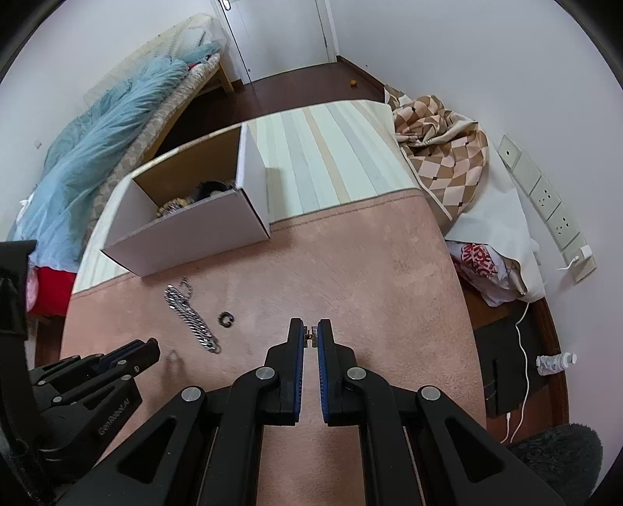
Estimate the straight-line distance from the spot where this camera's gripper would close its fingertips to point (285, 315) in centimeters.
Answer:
6.5

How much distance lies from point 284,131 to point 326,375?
1.144 ft

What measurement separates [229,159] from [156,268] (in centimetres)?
15.7

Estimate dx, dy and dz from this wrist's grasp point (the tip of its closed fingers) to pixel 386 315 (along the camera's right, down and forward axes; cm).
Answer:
(5.8, 0.3, 4.5)

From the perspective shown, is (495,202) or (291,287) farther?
(495,202)

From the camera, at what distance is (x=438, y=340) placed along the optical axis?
0.16 meters

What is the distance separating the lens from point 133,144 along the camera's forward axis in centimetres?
52.8

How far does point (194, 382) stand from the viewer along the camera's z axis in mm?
175

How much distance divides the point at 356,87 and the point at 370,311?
1.72m

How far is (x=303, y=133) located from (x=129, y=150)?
0.60 meters

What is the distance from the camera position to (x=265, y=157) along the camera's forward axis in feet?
0.98

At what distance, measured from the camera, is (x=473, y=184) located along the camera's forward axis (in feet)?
1.61

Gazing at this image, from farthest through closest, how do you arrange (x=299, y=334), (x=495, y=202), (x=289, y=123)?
(x=495, y=202) → (x=289, y=123) → (x=299, y=334)

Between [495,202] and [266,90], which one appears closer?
[495,202]

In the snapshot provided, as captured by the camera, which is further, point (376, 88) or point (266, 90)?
point (266, 90)

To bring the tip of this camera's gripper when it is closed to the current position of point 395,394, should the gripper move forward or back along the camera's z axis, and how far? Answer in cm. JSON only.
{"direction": "back", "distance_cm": 6.3}

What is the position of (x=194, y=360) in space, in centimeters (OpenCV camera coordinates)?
(-10.3, 8.6, 18.5)

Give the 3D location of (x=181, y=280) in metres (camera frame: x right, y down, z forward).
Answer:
(-0.137, 0.017, 0.229)

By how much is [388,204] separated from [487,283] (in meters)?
0.45

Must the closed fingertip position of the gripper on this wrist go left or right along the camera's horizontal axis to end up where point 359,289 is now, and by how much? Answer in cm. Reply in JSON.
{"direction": "right", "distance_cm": 3.8}

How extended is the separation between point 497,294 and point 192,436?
67.8cm

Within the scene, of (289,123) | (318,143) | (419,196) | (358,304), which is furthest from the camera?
(289,123)

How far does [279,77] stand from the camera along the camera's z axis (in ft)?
5.56

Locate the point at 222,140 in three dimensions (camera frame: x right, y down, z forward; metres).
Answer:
(-0.102, -0.143, 0.238)

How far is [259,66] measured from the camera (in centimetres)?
165.2

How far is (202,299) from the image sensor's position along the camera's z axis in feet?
0.70

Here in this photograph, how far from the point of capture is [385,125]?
0.33 m
